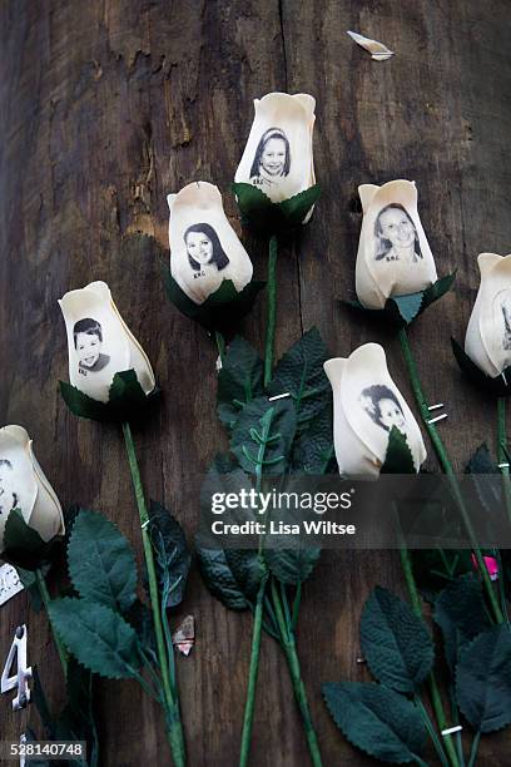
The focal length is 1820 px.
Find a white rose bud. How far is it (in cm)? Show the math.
Position in the image: (368, 412)
Opposite edges: (356, 350), (378, 474)
Apparent size = √((378 - 356)² + (474 - 350)²) = 126 px
Physical size ≈ 5.7 cm
Depth = focal length · physical size / apparent size = 1820 · 5.7 / 126 = 82.3 cm
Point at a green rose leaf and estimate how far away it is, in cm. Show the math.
Position in the image: (395, 642)
Opposite edges: (376, 587), (413, 692)
Apparent size = √((413 - 376)² + (692 - 587)²) = 111 px
Physical size ≈ 5.0 cm
Depth = focal length · physical size / apparent size = 1820 · 5.0 / 111 = 82.0 cm
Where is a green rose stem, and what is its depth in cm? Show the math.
Position in the image: (262, 543)
Opposite edges: (243, 765), (273, 234)
Apparent size = √((273 - 243)² + (765 - 234)²) = 532 px
Physical size ≈ 23.8 cm
Depth = focal length · physical size / apparent size = 1820 · 23.8 / 532 = 81.4 cm
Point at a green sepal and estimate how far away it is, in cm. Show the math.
Position in the image: (407, 303)
Opposite edges: (346, 305), (455, 278)
Apparent size = √((455 - 346)² + (305 - 278)²) = 112 px
Physical size ≈ 5.4 cm
Depth = focal length · physical size / apparent size = 1820 · 5.4 / 112 = 87.8 cm
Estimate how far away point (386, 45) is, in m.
0.995
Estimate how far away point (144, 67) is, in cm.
99.9
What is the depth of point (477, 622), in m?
0.822
